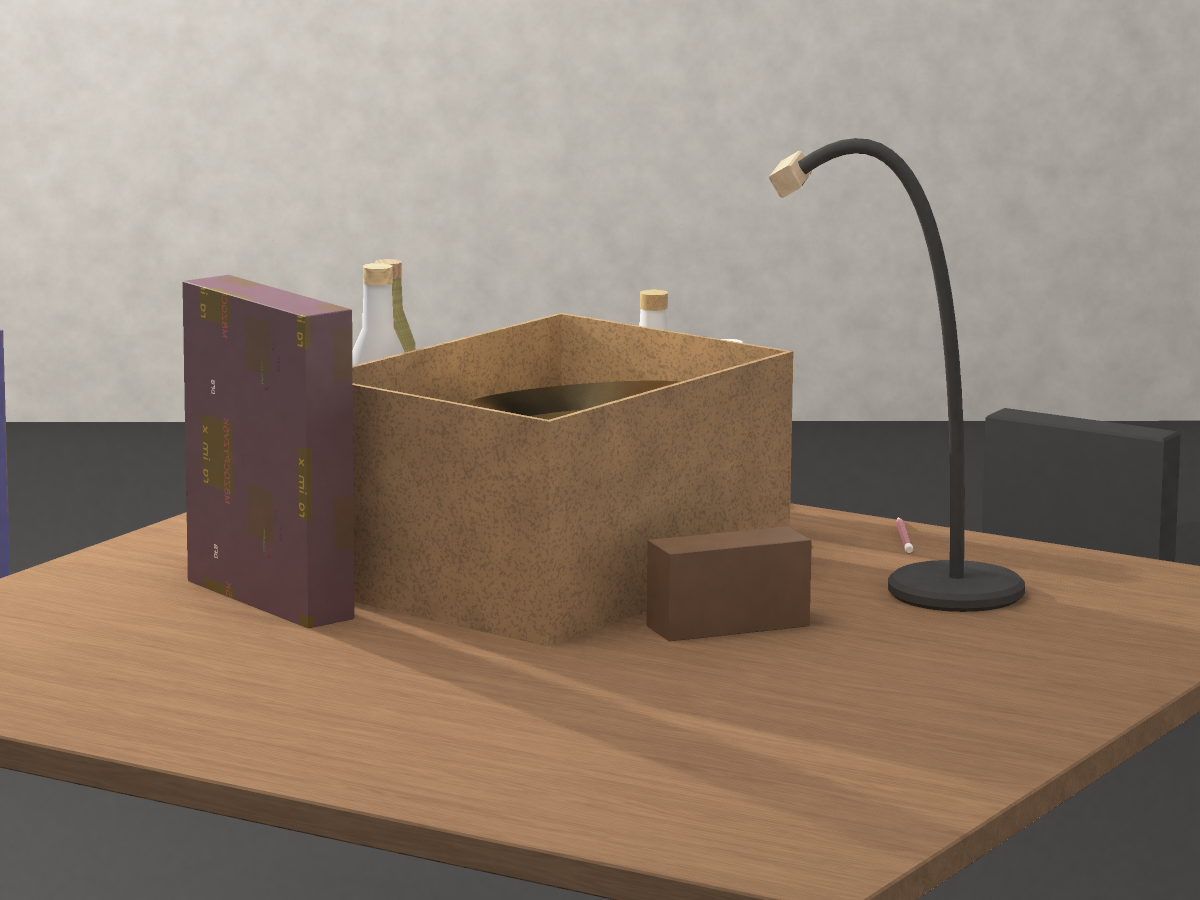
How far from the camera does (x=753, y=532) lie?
3.81m

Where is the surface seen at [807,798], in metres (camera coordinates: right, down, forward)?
(0.175, 0.293, 3.305)

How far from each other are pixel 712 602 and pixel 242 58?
11.884 feet

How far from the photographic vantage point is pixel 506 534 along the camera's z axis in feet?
12.26

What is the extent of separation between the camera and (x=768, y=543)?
3.77 m

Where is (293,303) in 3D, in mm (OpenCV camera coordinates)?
(-294, -141, 3768)

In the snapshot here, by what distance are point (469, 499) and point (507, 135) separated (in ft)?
11.63

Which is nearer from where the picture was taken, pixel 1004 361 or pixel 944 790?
pixel 944 790

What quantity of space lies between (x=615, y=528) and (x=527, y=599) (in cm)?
11.9

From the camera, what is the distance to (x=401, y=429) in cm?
379.4

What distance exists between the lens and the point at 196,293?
3854 millimetres

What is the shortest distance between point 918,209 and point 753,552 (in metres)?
0.38

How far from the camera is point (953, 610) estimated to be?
3.86 m

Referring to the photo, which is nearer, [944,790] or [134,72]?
[944,790]

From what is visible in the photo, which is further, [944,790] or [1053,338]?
[1053,338]

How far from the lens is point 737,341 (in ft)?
13.65

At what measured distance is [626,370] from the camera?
162.12 inches
